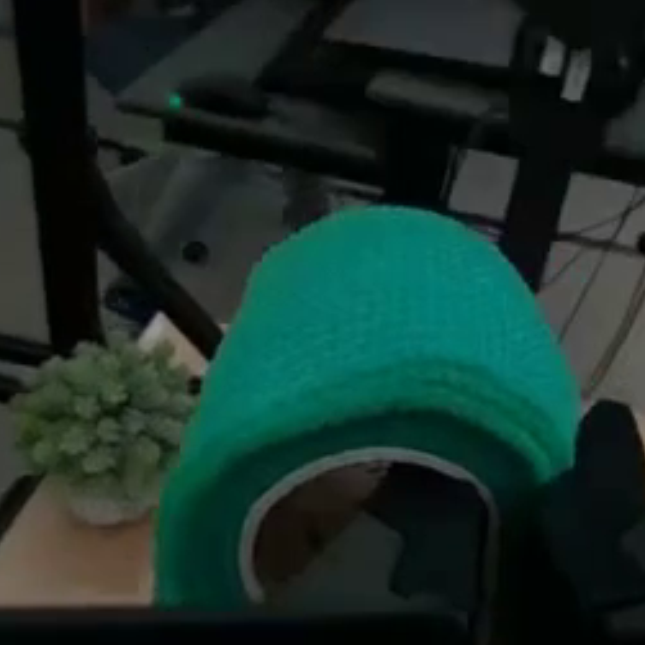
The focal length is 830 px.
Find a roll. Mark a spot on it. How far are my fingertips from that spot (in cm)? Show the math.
Where the fingertips would meet: at (472, 438), depth ≈ 10.9 cm
Roll: at (389, 361), depth ≈ 8.5 cm
Ahead = object depth - fingertip depth = 8.5 - 10.9 = -2.4 cm
Right of the fingertips ≈ -1.1 cm
Down from the fingertips ≈ -1.2 cm
Distance = √(ahead² + right² + down²) = √((-2.4)² + (-1.1)² + (-1.2)²) = 2.9 cm
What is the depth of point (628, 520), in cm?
7.2
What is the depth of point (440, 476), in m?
0.082
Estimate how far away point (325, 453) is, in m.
0.085
